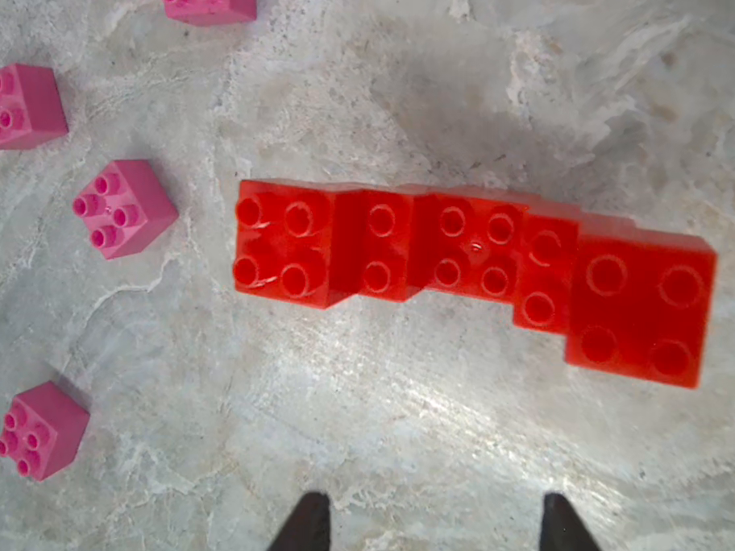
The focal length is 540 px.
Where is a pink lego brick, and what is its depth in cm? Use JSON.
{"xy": [125, 207], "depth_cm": 23.9}
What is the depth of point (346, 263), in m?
0.159
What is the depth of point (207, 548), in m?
0.274
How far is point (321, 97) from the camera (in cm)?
23.2
